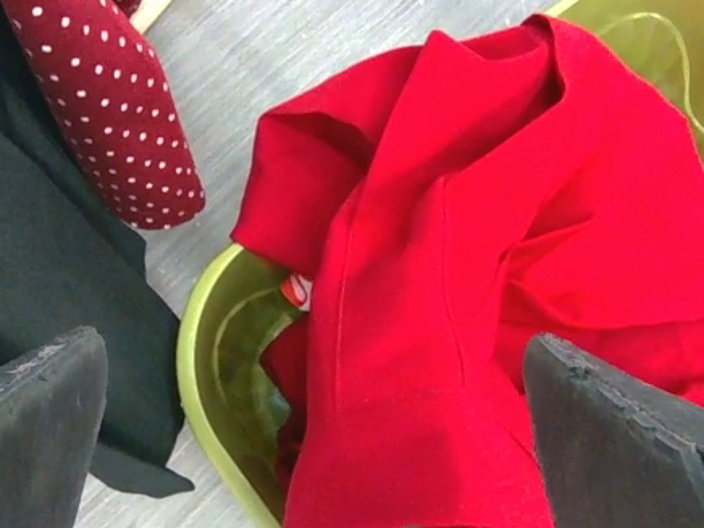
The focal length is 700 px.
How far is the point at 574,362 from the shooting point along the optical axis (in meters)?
0.122

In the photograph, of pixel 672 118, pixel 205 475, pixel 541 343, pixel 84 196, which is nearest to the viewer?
pixel 541 343

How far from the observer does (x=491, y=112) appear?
278 mm

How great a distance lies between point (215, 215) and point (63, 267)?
28.7cm

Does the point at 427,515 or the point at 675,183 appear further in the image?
the point at 675,183

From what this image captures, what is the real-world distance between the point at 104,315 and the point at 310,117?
13.5 centimetres

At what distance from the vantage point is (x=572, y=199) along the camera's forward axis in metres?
0.318

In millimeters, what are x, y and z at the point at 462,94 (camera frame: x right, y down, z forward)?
(44, -68, 279)

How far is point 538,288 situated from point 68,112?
236 mm

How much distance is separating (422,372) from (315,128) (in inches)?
6.40

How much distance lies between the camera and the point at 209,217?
0.518 meters

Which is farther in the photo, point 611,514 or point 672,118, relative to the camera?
point 672,118

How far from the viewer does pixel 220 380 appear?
375mm

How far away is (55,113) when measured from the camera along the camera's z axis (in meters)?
0.260

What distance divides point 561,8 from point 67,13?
26.7 cm

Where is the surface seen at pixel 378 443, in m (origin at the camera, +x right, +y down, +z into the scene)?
(0.007, 0.051, 0.202)

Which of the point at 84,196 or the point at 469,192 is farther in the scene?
the point at 84,196

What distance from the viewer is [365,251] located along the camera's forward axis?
0.879 ft

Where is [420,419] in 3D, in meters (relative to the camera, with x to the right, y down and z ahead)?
(0.019, 0.044, 0.203)

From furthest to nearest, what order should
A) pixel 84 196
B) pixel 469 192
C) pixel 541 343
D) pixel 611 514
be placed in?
pixel 84 196 > pixel 469 192 > pixel 541 343 > pixel 611 514

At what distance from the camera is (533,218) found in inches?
11.23

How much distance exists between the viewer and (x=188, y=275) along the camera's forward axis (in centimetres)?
50.6

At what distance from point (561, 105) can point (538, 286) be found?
0.114 m
